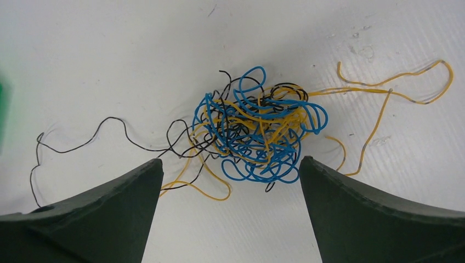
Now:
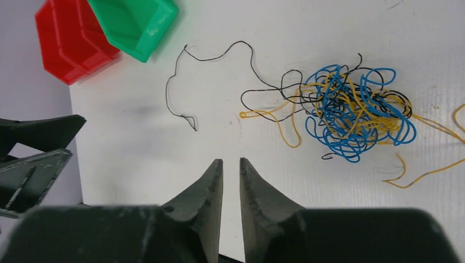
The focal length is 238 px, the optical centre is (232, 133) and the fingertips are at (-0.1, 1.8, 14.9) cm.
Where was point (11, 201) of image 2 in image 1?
out of view
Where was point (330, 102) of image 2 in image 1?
[228, 133]
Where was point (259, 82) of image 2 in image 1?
[146, 152]
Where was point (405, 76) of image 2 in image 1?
[276, 65]
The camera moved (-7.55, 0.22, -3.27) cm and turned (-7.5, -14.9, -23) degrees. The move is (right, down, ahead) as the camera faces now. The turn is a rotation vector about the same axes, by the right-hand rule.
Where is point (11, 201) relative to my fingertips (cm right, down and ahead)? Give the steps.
In image 1: out of view, so can't triangulate
Depth by eye ≈ 25.1 cm
Right of the camera ≈ -23.6 cm
Down from the camera ≈ 7.3 cm
From the fingertips = (right, down, depth) - fingertips = (-23.6, 7.3, 25.1) - (-0.1, 1.8, 14.9) = (-23.5, 5.5, 10.2) cm
Between the fingers? no
